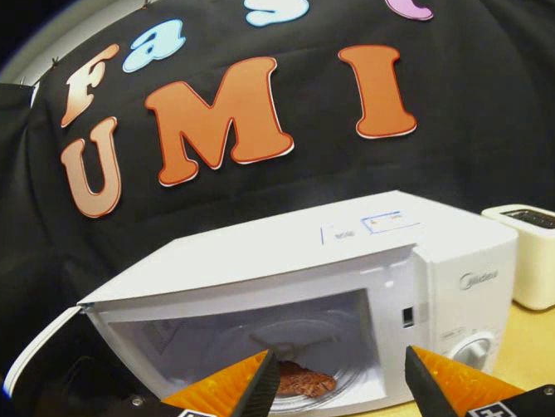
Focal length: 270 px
| the food located at (305, 380) depth value | 26.9 cm |
| d_depth(point (373, 169), point (487, 400)) | 57.2 cm |
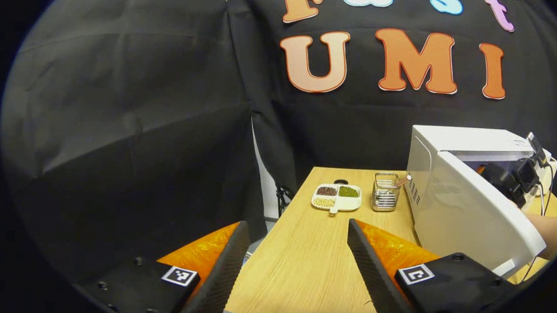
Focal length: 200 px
| the small white divided dish located at (336, 196) depth value | 62.7 cm |
| d_depth(the wooden tabletop located at (301, 267), point (289, 288)) | 5.5 cm |
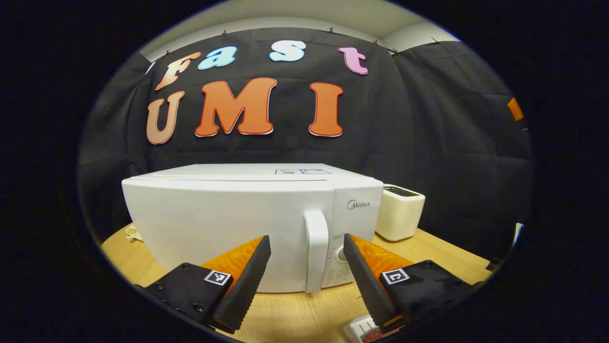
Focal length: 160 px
| the white microwave located at (229, 224) depth value | 15.2 cm |
| d_depth(the cream toaster located at (399, 212), point (278, 213)) | 17.5 cm |
